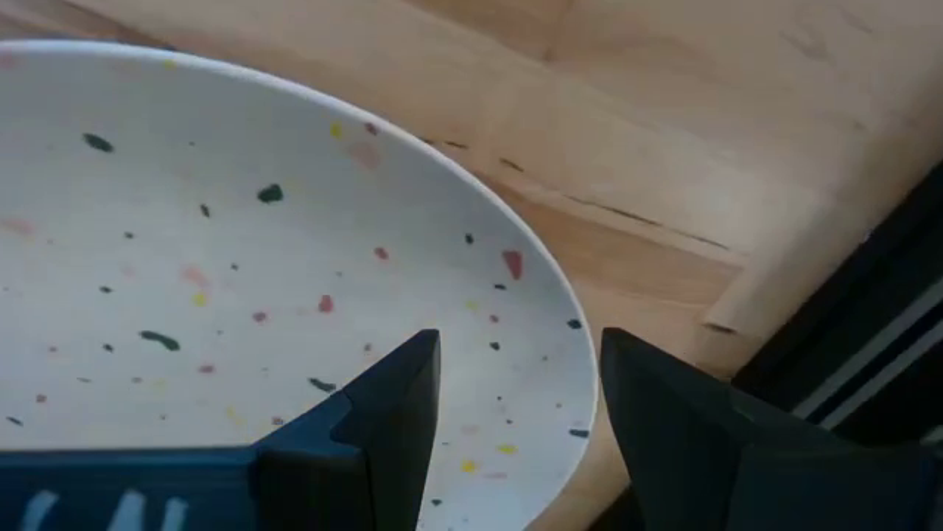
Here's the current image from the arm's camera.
- Give me the side offset to the speckled plate seen at 243,233, measured from the fingertips. Reply in plain English.
- Roughly 60mm to the left for the speckled plate seen at 243,233.
- As the gripper's camera sees it, which way, up or down, to aim at the speckled plate seen at 243,233? Tell me briefly.
- Up in the wrist-cam view.
